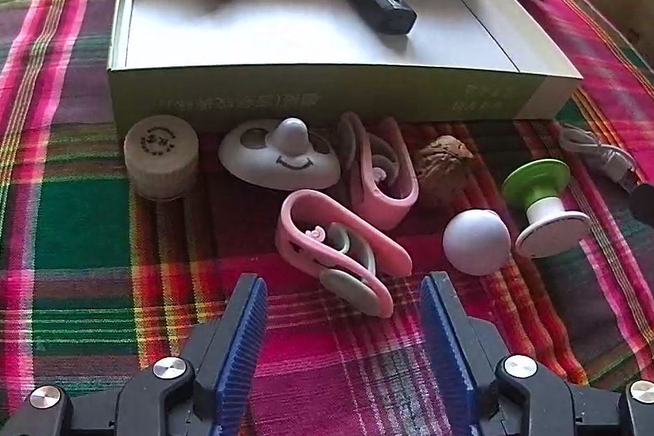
Prompt: Was the camera aimed too far left to have the walnut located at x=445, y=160 centred?
Response: yes

Prompt: Would pulling the walnut to the left bring it closer to the centre of the photo?
Response: yes

